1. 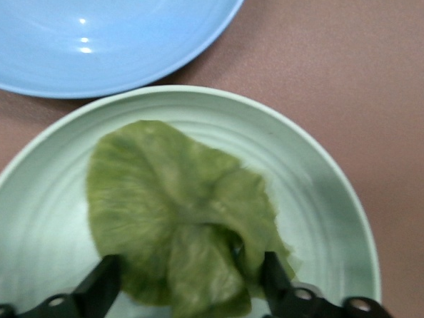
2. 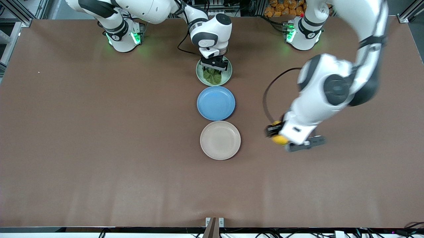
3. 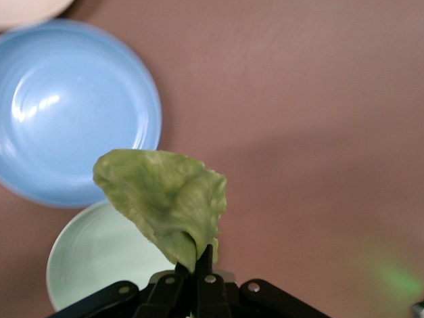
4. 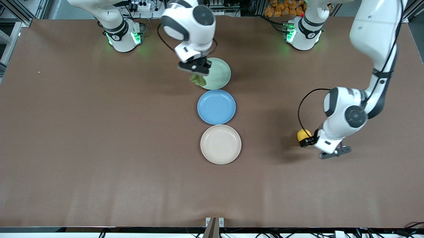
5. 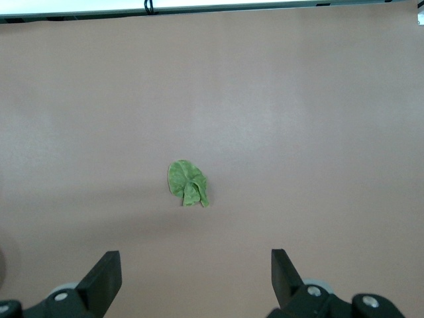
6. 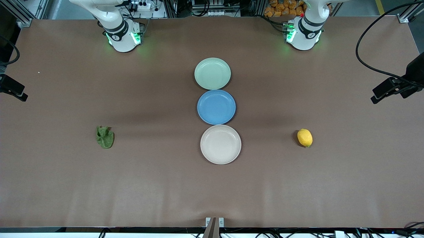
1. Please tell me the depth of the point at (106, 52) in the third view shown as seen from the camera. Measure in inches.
11.4
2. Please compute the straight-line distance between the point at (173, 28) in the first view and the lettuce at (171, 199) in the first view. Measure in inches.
3.8
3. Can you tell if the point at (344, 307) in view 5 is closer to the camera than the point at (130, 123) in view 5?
yes
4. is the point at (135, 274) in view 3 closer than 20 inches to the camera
yes
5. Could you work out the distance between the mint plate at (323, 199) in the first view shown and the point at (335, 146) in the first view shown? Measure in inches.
1.4
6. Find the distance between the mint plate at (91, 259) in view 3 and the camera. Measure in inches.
12.6
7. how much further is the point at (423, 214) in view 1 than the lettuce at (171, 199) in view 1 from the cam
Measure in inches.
1.5
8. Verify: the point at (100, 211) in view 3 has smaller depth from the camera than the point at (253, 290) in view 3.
no
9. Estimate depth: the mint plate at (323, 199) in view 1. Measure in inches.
6.5
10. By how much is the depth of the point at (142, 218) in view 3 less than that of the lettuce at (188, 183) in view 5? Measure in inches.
18.6
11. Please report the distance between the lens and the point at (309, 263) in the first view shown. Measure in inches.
6.5
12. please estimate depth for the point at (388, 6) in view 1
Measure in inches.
7.0
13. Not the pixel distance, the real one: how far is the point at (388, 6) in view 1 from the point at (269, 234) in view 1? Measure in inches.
6.5
